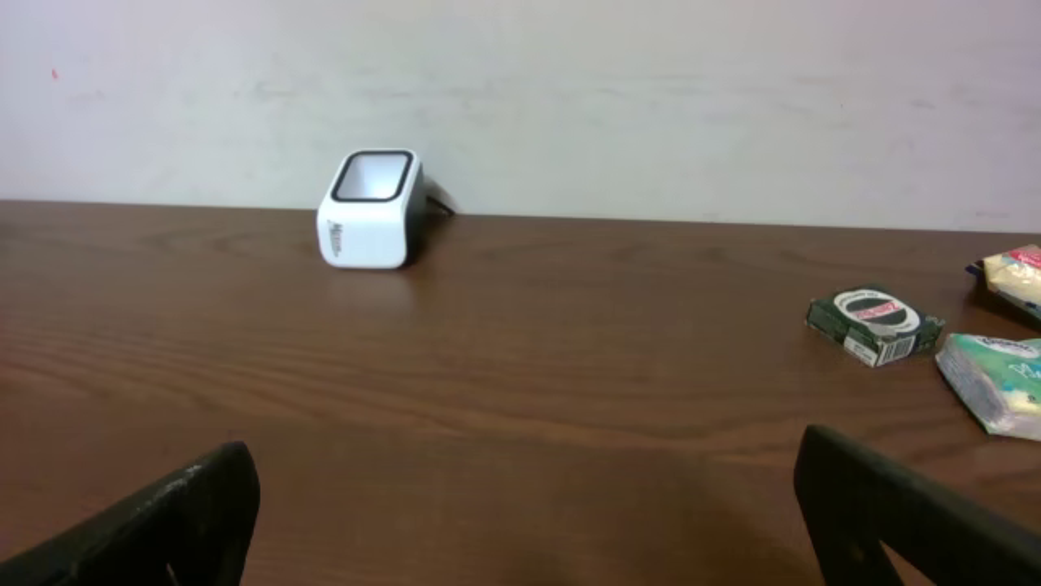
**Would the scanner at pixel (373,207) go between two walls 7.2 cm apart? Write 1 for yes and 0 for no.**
0

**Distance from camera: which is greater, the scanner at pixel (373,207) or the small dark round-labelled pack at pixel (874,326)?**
The scanner.

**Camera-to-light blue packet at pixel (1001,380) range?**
31.9 cm.

